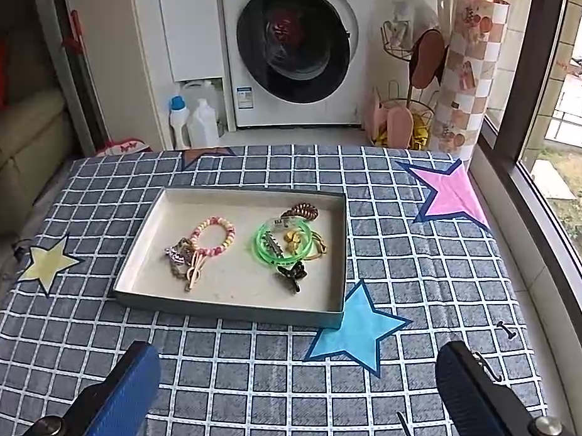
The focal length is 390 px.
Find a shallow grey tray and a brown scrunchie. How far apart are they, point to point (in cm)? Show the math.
Shallow grey tray: at (231, 308), depth ~ 44.0 cm
Brown scrunchie: at (300, 210), depth ~ 55.2 cm
Difference across the image ~ 14.6 cm
Depth difference = 55.2 - 44.0 = 11.2 cm
Distance = sqrt(difference across the image**2 + depth difference**2) = sqrt(14.6**2 + 11.2**2) = 18.4 cm
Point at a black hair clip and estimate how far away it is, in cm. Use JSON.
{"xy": [292, 277], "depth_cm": 48.5}
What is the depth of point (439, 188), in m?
0.622
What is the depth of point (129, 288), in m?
0.487
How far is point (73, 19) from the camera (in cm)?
93.6
